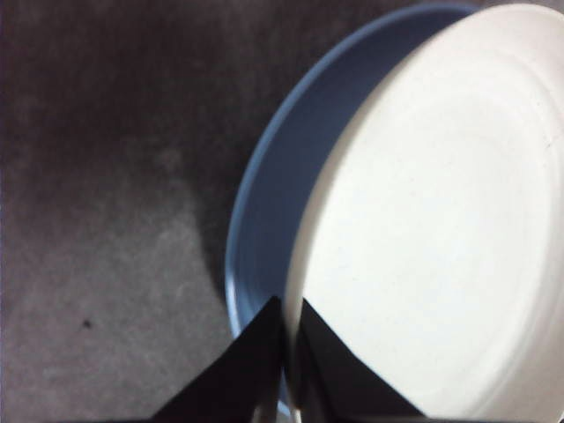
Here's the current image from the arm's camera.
Q: What distance separates the blue plate at (264,204) from the camera? Use a full sentence.
A: From the viewpoint of this photo, the blue plate at (264,204) is 0.160 m away.
Q: What's the depth of the white plate at (432,228) in this frame? Tell me briefly.
A: The depth of the white plate at (432,228) is 0.148 m.
Q: Compute the norm of the vector from the blue plate at (264,204) to the white plate at (432,228). Use a full sentence.
A: Measured point to point, the blue plate at (264,204) and the white plate at (432,228) are 0.064 m apart.
Q: Can you see whether the point at (498,237) or the point at (59,197) is farther from the camera? Use a full sentence.
A: In terms of distance to the camera, between the point at (498,237) and the point at (59,197) the larger belongs to the point at (498,237).
Q: Which of the point at (78,405) and the point at (69,191) is at the greater distance from the camera? Use a full sentence.
A: Between the point at (78,405) and the point at (69,191), the object deeper in the scene is the point at (78,405).
Q: More than 0.2 m between the camera and the point at (144,240)? Return a boolean.
A: False
